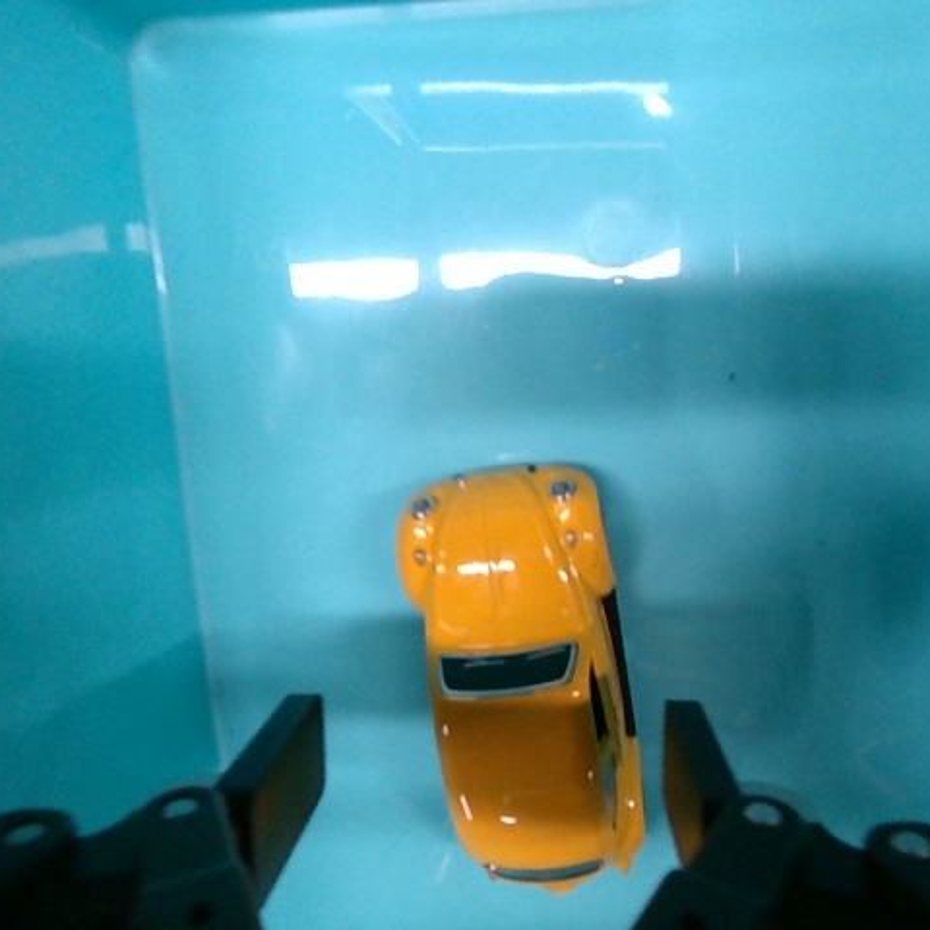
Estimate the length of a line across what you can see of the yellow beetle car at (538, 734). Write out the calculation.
True size ~ 9.5 cm
Opposite edges: (486, 471), (569, 887)
Size in pixels = sqrt((569 - 486)**2 + (887 - 471)**2) = 424 px
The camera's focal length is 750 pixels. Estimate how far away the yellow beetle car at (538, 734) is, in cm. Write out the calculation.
Distance from the camera = focal length * true size / size in pixels = 750 * 9.5 / 424 = 16.8 cm
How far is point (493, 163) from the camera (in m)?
0.174
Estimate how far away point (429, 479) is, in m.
0.191
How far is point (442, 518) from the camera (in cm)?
17.0
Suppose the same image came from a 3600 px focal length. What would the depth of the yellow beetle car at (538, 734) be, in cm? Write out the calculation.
Distance from the camera = focal length * true size / size in pixels = 3600 * 9.5 / 424 = 80.7 cm
